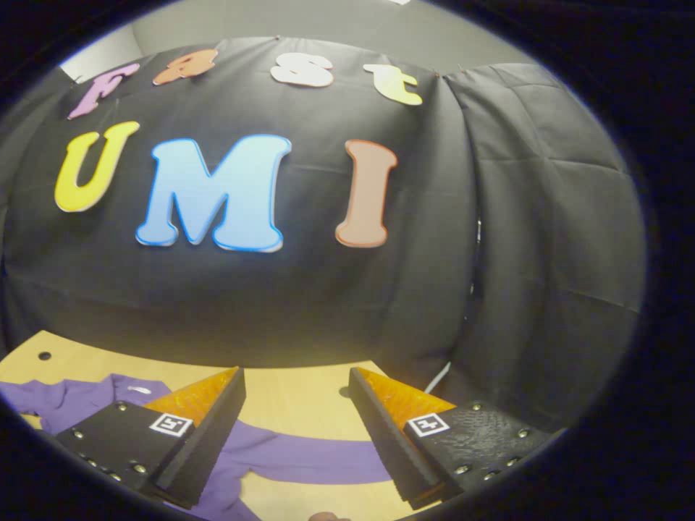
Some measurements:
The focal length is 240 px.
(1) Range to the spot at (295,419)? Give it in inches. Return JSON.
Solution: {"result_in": 13.1}
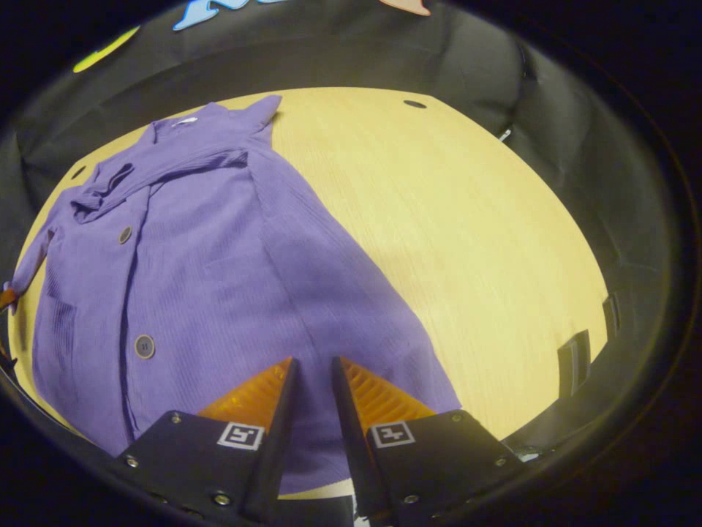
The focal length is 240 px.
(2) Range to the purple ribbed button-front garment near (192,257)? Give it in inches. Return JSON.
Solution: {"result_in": 5.8}
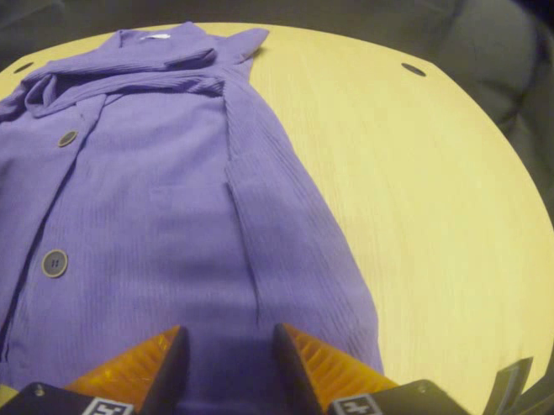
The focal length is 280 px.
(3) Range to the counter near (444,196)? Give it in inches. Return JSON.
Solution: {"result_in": 8.7}
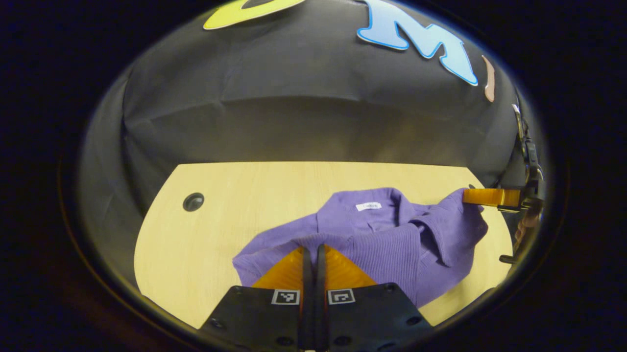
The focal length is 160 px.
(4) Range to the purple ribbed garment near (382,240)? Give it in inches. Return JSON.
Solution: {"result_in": 5.9}
